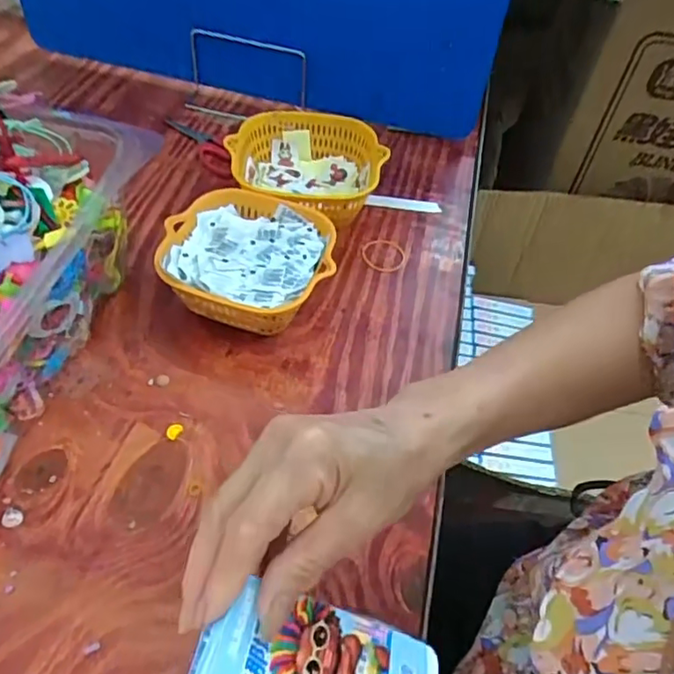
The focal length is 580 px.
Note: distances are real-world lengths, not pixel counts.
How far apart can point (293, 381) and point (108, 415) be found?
149 mm

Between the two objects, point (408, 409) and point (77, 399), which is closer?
point (408, 409)

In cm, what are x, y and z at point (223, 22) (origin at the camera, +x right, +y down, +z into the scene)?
(-12.9, -35.7, 65.9)

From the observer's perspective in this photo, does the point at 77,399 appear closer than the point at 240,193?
Yes

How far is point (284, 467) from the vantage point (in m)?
0.243

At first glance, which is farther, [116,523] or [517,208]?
[517,208]

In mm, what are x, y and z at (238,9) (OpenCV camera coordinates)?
(-105, -350, 620)

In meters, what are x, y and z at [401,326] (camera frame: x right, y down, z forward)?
(0.060, -0.010, 0.535)

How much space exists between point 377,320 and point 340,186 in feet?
0.535

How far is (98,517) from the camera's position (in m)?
0.404

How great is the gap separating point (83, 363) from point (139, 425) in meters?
0.079

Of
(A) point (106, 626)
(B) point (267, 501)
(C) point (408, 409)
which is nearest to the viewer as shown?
(B) point (267, 501)

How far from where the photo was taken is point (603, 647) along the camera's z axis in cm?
23.8

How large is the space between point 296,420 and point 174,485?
0.675ft

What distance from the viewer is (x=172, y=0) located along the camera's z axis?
656 mm

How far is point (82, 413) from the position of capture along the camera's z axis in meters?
0.453

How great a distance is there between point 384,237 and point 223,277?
0.196 meters

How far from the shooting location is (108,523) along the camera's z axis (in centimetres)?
40.3

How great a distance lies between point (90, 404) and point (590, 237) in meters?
0.746

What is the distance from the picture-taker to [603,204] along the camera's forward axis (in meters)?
0.851

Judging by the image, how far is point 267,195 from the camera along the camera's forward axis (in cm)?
53.9

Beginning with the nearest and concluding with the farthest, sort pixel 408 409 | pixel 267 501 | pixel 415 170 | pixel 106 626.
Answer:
pixel 267 501 → pixel 408 409 → pixel 106 626 → pixel 415 170

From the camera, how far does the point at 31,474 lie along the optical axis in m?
0.419
